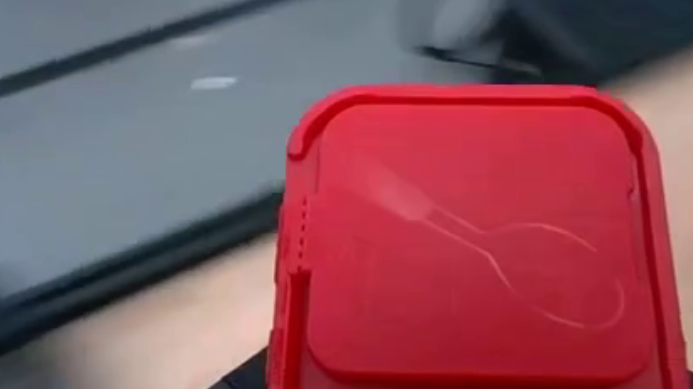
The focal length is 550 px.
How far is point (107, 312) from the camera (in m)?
0.307
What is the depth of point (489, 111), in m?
0.076
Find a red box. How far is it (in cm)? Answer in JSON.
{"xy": [473, 308], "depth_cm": 6.7}
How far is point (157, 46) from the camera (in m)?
1.375
